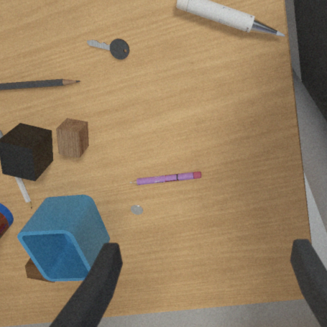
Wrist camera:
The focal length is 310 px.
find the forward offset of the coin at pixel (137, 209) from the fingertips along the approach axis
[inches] 12.1
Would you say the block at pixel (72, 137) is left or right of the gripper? left
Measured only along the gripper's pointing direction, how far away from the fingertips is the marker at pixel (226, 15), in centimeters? 25.6
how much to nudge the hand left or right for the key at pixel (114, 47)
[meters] 0.105 left
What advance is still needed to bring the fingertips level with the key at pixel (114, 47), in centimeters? 28.2
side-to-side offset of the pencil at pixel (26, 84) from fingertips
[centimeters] 22.5 left
